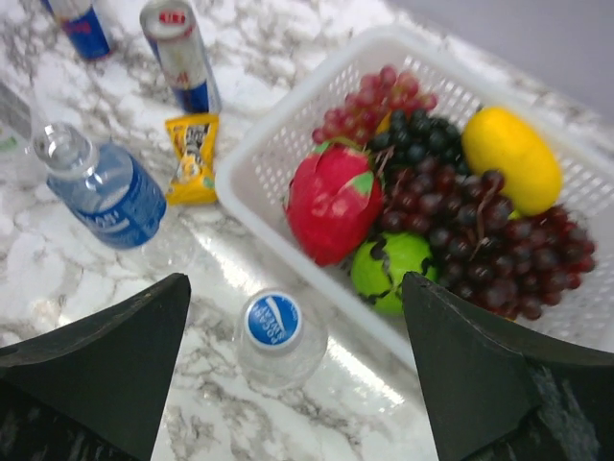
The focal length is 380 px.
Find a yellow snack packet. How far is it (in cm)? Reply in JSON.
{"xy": [193, 133], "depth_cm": 43.1}
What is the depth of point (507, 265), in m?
0.312
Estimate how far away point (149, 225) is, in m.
0.304
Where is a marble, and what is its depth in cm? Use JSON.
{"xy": [359, 410], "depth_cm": 36.4}
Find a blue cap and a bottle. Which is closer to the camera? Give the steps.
Blue cap: pixel (273, 317), depth ≈ 18.5 cm
Bottle: pixel (106, 187), depth ≈ 25.2 cm
Comparison: 18.5 < 25.2
Closer: blue cap
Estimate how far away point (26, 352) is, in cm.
7.7
